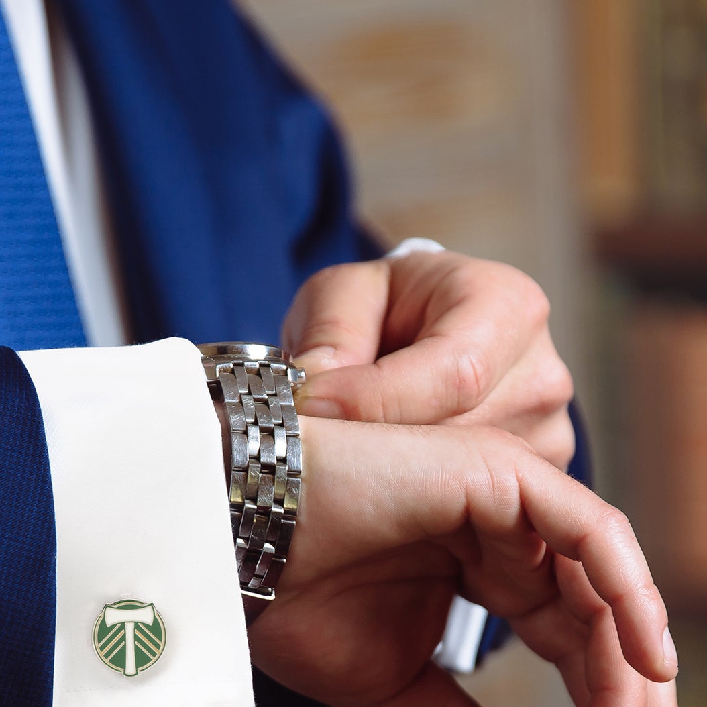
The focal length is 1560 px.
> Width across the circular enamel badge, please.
17 mm
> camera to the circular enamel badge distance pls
383 mm
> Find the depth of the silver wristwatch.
395 mm
